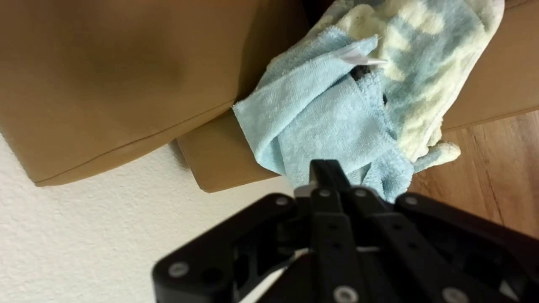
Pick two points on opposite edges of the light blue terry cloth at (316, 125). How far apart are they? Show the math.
Real span ≈ 13.8 cm
Edge pixels: (249, 144), (383, 107)
Span in pixels = √((383 − 249)² + (144 − 107)²) = 139 px
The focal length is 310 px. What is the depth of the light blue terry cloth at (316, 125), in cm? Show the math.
Distance = focal length × real span / span in pixels = 310 × 13.8 / 139 = 30.8 cm
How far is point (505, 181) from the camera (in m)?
0.97
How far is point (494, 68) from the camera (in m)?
0.27
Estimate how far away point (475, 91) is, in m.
0.28
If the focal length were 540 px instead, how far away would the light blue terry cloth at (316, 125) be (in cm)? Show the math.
Distance = focal length × real span / span in pixels = 540 × 13.8 / 139 = 53.6 cm
